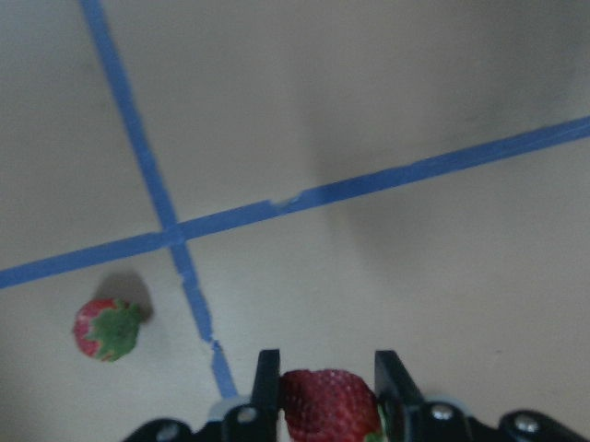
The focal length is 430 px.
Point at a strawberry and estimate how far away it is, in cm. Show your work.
Location: (105, 331)
Endpoints: (75, 322), (136, 335)
Apparent size = √((136 − 75)² + (335 − 322)²) = 62 px
Real size ≈ 3.0 cm
Distance = focal length × real size / apparent size = 430 × 3.0 / 62 = 20.8 cm
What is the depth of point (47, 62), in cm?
20.4
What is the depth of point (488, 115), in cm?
20.7
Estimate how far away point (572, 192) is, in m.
0.214
